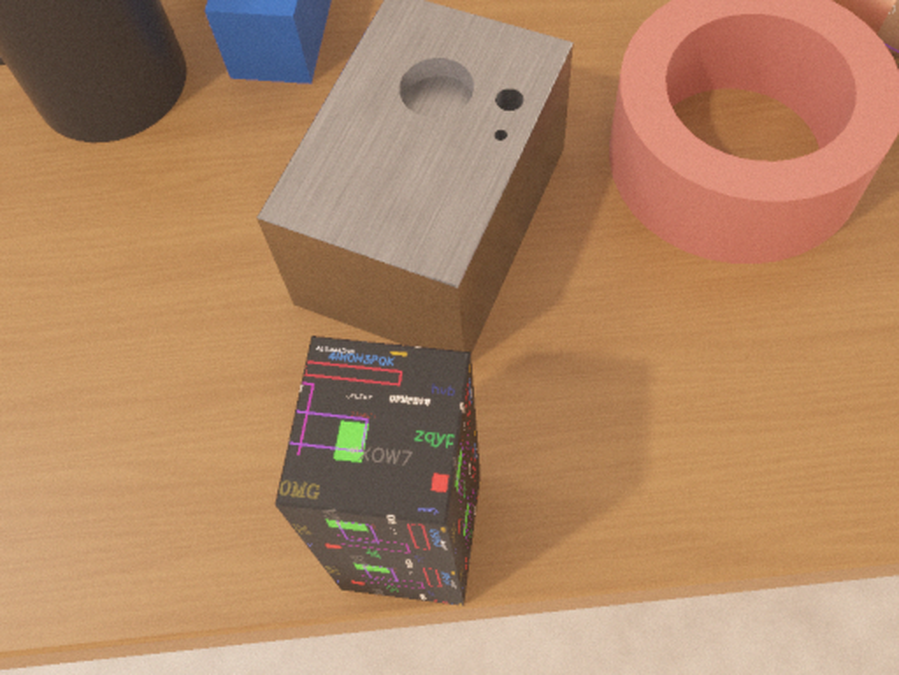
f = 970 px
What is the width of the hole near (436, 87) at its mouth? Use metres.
0.029

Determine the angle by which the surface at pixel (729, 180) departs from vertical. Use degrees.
90

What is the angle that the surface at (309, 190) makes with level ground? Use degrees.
0

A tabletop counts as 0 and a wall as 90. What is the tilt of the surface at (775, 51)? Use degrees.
90

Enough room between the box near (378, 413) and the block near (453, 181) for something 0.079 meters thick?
no

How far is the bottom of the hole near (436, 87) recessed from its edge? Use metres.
0.011

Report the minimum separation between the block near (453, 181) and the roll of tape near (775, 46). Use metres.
0.021

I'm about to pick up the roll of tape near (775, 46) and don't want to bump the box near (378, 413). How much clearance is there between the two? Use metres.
0.132

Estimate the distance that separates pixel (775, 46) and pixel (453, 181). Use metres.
0.171

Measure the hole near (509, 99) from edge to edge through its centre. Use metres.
0.011

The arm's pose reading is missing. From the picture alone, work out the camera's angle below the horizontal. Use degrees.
64

